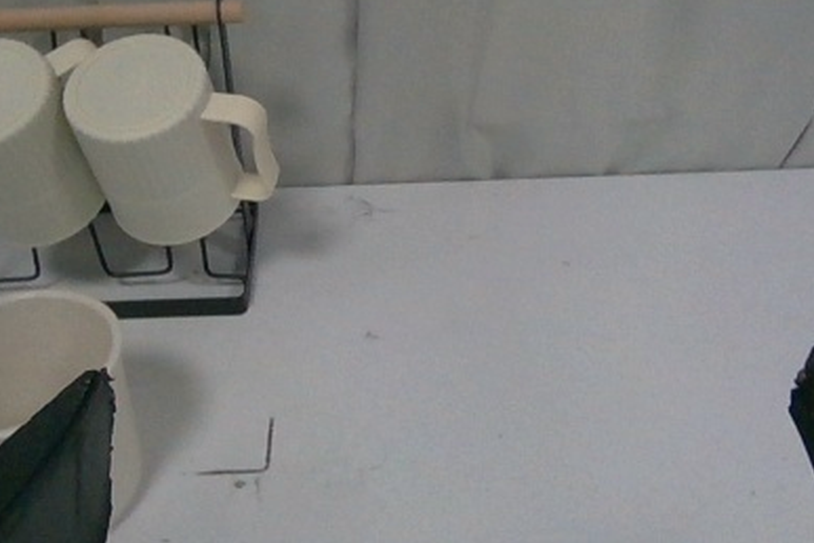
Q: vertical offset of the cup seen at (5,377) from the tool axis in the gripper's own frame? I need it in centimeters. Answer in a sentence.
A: In gripper coordinates, the vertical correction needed to align with the cup seen at (5,377) is 21.3 cm down.
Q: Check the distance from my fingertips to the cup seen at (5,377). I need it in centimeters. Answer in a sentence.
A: The cup seen at (5,377) is located 35.9 cm from the end effector's fingertips.
